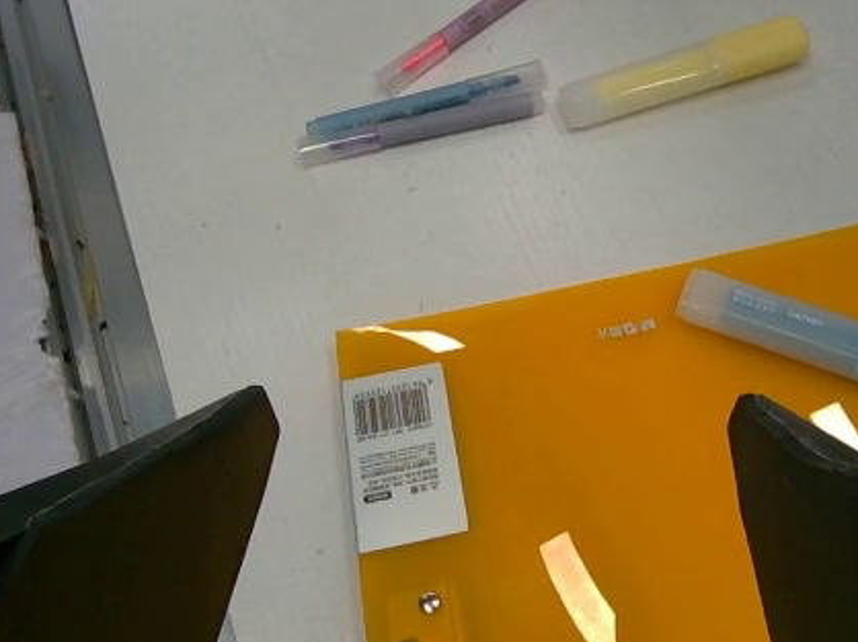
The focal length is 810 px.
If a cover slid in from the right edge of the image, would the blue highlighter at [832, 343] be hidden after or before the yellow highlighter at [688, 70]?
Before
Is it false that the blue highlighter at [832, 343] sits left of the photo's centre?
Yes
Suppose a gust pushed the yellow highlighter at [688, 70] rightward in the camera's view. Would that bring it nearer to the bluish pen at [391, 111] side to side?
No
